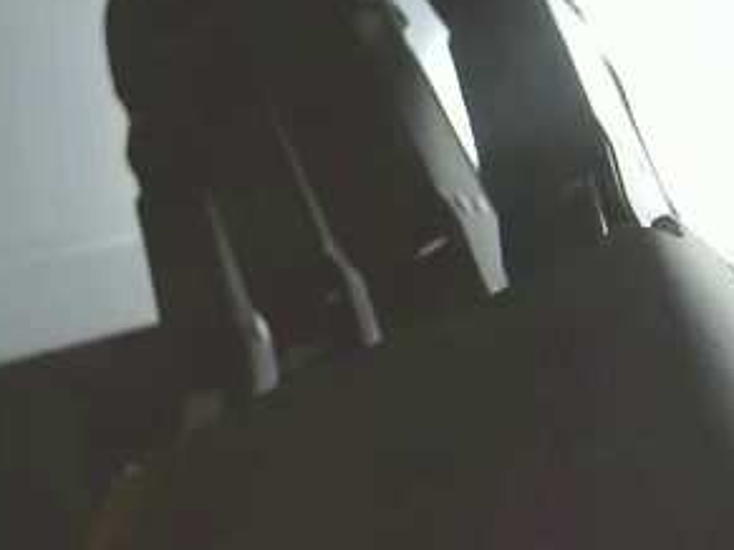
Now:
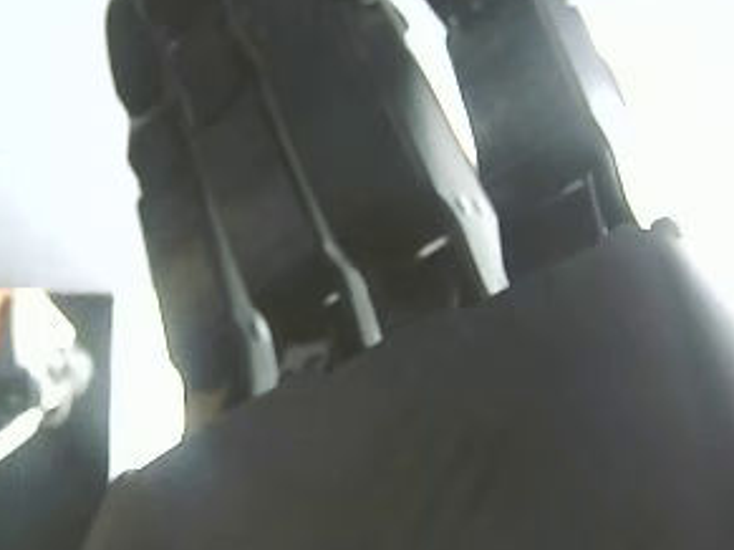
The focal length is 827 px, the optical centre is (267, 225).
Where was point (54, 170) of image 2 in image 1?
[58, 253]
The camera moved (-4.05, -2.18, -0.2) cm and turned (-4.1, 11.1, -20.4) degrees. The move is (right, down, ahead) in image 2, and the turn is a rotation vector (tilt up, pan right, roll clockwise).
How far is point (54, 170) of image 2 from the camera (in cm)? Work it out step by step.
In image 1: (58, 253)
Lens distortion: small
Corrected for the turn = (58, 253) rotated by (4.1, -11.1, 20.4) degrees = (-107, 85)
Parallax in x = -107 - 54 = -161 px
Pixels from centre = -107 - 267 = -374 px
Depth = (focal length · move right - pixels from centre · move ahead) / parallax = (827 · (-4.05) - (-374) · (-0.2)) / (-161) = (-3349.35 - 74.8) / (-161) = -3424.15 / (-161) = 21.3 cm
